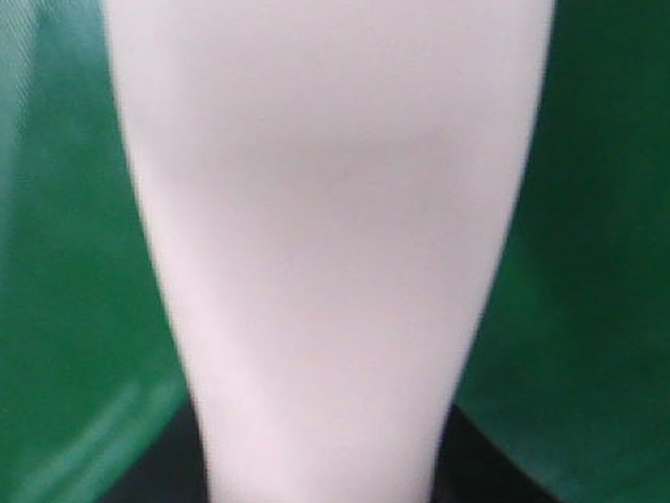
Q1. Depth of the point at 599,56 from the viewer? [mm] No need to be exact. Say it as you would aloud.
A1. two hundred four millimetres

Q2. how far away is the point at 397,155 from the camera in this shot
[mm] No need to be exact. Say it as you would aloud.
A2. sixty-nine millimetres

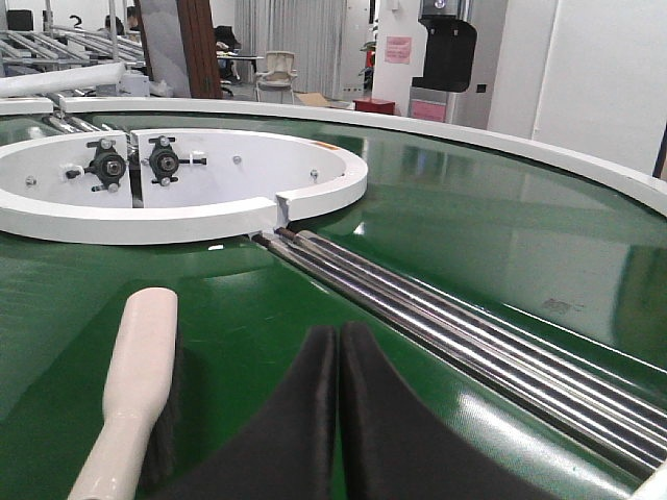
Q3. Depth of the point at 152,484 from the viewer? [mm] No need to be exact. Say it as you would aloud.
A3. three hundred three millimetres

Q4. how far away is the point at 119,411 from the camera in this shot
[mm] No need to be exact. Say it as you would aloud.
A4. two hundred sixty-seven millimetres

